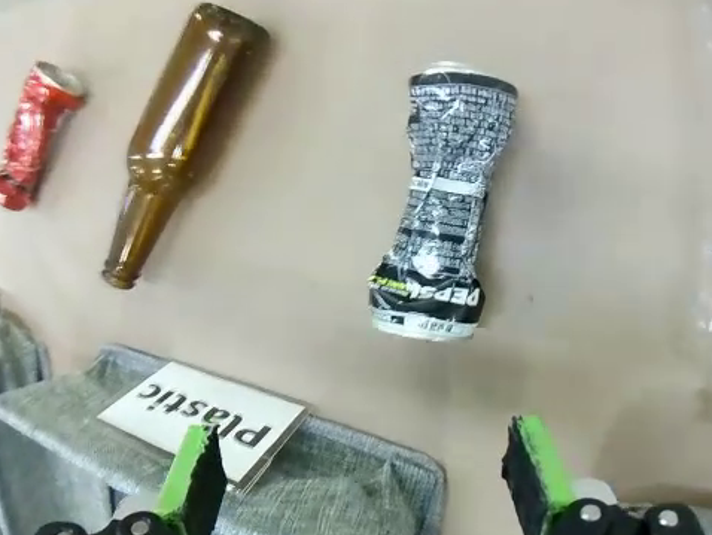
Input: Tell me the distance from the camera to pixel 391,467. Report lengths in inches. Number only.
Output: 11.3
Input: If I'm looking through this camera, how far away is the black can located at 444,201, in inches? Number only.
Output: 9.8
Input: Which is the closer of the two, pixel 149,176 or the red can located at 32,134?
Output: pixel 149,176
Input: I'd like the distance from the camera to pixel 449,134. Report lengths in inches. Number only.
Output: 9.5
